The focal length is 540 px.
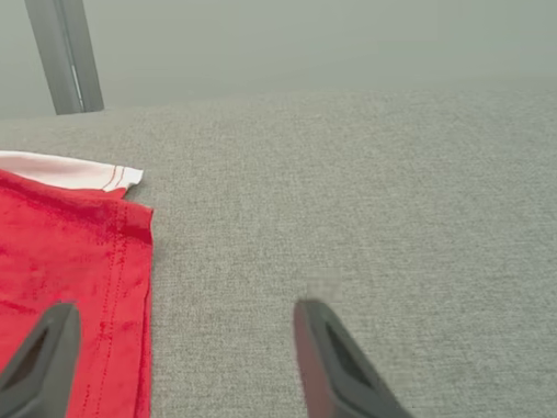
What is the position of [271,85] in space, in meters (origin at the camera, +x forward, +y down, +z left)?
(0.791, -0.170, 0.013)

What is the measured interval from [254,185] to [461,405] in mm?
161

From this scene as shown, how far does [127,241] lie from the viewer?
0.25 metres

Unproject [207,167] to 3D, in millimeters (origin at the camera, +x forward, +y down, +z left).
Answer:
(333, -25, 43)

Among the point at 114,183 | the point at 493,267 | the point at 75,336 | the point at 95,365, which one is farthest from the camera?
the point at 114,183

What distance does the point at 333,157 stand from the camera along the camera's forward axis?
342 millimetres

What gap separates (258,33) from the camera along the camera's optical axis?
0.75 m

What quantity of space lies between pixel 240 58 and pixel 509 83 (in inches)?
15.70

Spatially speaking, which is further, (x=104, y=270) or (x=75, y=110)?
(x=75, y=110)

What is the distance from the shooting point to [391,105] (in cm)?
41.7

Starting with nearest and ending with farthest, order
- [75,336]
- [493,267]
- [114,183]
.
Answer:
[75,336] < [493,267] < [114,183]

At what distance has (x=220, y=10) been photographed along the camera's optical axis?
73.2 cm

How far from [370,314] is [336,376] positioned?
14.7cm

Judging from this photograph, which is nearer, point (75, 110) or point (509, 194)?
point (509, 194)

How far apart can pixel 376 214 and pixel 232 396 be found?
132mm

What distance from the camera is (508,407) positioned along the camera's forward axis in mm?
197

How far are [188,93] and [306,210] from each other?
21.18 inches

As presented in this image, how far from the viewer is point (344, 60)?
78.9 centimetres

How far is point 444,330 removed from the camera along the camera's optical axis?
225mm

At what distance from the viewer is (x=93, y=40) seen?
72.8 cm

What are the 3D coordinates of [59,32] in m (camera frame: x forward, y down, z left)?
(0.707, -0.237, 0.289)

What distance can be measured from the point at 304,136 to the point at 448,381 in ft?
0.67
